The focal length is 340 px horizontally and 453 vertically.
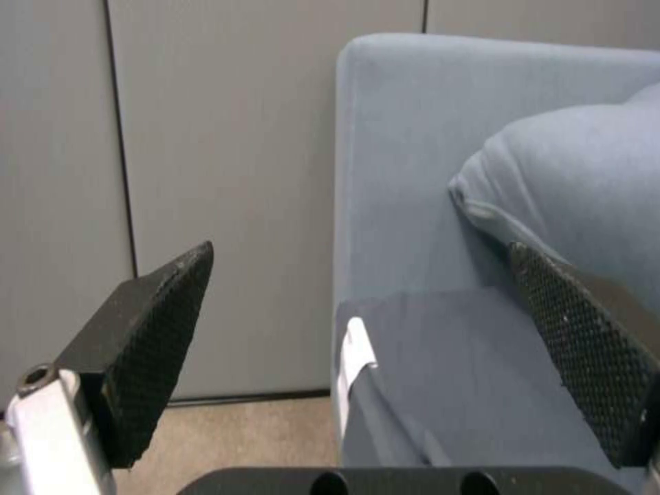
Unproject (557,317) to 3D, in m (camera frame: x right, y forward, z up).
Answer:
(0.064, 0.093, -0.015)

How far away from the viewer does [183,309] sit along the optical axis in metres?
0.10

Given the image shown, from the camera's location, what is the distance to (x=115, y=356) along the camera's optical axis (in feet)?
0.23

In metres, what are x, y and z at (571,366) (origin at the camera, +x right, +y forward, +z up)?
(0.064, 0.088, -0.024)

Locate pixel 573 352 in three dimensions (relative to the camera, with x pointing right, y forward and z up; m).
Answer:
(0.064, 0.087, -0.021)

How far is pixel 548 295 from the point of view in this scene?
0.10m

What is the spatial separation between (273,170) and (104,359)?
0.49 metres

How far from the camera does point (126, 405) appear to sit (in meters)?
0.07

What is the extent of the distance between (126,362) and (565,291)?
11.1 cm

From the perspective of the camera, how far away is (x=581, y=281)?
3.49 inches

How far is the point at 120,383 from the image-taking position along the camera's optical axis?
7.2cm

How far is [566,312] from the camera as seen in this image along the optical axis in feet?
0.29

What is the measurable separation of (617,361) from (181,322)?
0.11m

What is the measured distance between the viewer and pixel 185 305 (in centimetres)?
9.9

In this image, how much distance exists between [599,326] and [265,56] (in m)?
0.53

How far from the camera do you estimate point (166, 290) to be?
0.09 meters
